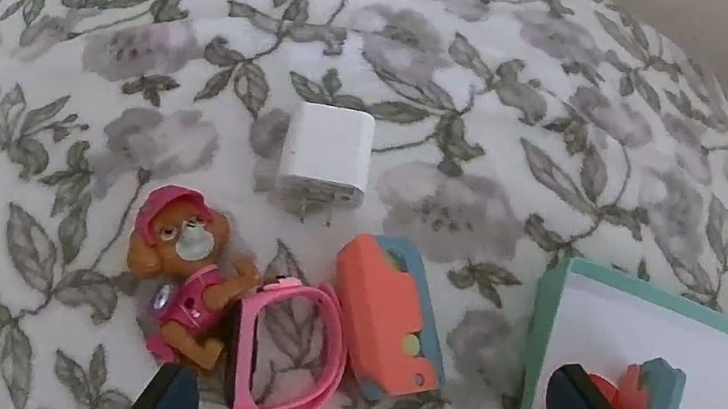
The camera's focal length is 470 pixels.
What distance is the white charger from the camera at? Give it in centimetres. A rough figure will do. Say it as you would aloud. Twenty-one centimetres
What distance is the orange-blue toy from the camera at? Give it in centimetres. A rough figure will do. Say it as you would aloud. Nineteen centimetres
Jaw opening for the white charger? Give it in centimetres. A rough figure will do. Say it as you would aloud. Four centimetres
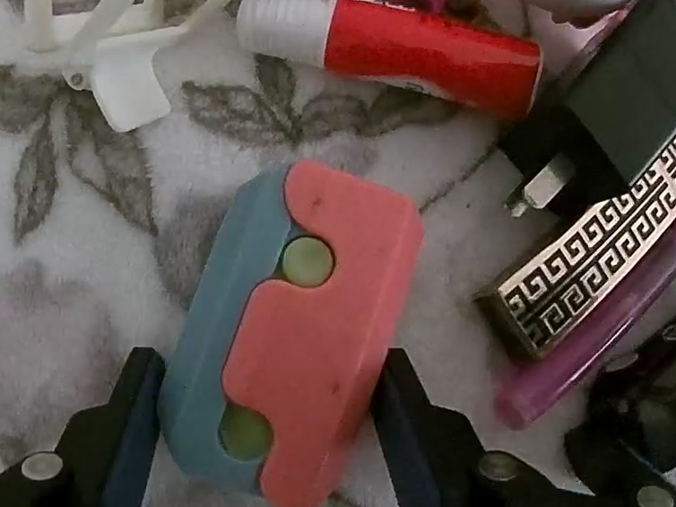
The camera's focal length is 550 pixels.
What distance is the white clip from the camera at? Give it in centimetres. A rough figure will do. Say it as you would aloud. Ten centimetres
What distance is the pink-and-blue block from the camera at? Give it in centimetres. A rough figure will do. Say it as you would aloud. Ten centimetres
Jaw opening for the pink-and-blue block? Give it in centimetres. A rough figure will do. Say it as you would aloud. Four centimetres
